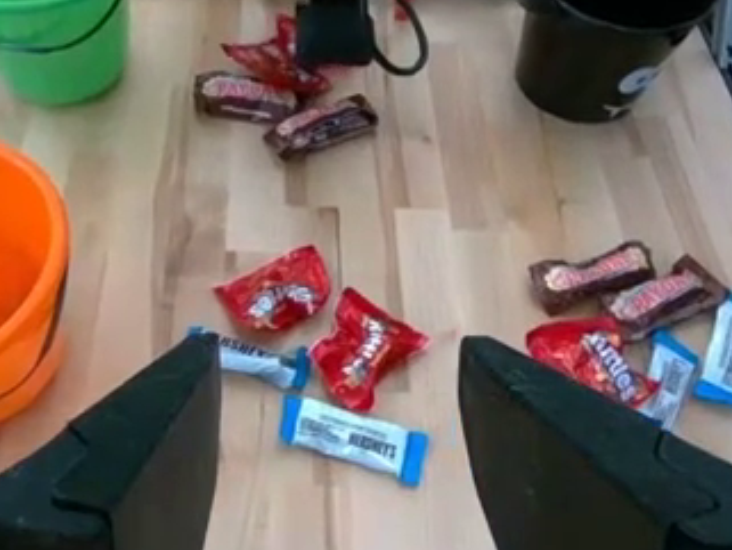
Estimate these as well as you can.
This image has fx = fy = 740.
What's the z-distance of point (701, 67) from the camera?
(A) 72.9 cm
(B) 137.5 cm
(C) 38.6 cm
(A) 72.9 cm
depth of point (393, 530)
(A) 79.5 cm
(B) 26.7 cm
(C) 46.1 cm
(C) 46.1 cm
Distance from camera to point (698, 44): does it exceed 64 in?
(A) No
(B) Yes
(A) No
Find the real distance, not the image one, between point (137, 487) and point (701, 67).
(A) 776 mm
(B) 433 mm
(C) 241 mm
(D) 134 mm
(A) 776 mm
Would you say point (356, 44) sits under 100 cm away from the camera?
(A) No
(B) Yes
(B) Yes
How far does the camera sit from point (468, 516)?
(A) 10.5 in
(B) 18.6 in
(B) 18.6 in
